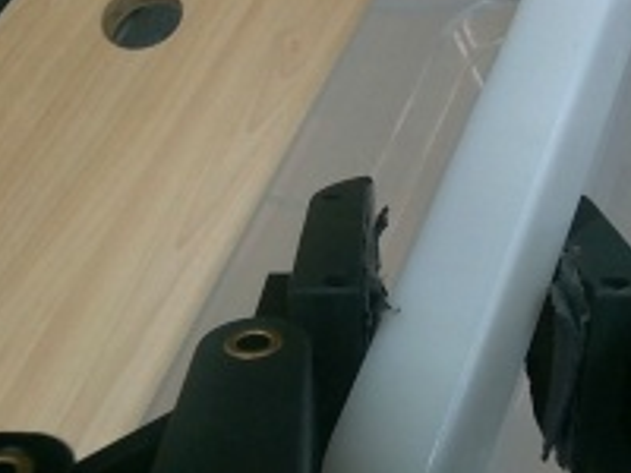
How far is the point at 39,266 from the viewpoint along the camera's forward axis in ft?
1.22

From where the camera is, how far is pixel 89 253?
37.1 cm

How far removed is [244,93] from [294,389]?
34.4cm

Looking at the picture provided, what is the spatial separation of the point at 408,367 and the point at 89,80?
376 mm

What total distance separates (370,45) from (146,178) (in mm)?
147

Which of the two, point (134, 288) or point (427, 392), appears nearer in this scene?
point (427, 392)

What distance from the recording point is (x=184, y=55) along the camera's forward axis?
414mm

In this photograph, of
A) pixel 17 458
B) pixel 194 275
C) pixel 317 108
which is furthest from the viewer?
pixel 317 108

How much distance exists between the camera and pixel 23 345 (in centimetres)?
35.6

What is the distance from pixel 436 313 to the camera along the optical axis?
86 mm

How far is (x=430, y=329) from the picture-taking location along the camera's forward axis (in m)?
0.09

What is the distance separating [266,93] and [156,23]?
9.2 cm

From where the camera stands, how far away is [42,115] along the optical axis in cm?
41.1

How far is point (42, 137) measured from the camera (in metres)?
0.41

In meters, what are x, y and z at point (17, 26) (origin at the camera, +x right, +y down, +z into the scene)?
(-0.179, -0.128, 0.440)

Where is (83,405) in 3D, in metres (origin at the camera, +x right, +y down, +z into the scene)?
(-0.109, 0.081, 0.339)

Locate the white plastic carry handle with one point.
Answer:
(515, 165)

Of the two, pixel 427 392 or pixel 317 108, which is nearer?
pixel 427 392
